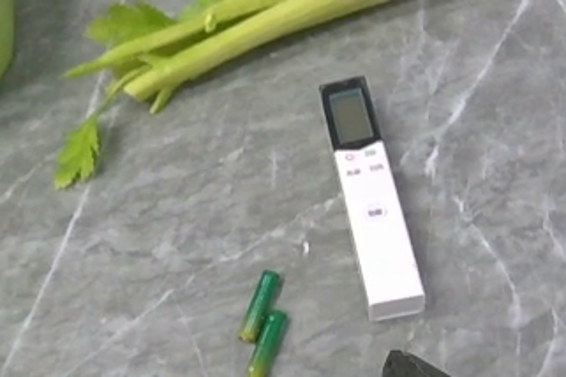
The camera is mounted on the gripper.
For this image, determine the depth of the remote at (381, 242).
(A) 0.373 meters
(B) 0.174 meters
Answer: (A)
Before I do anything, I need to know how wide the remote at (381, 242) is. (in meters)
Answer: 0.028 meters
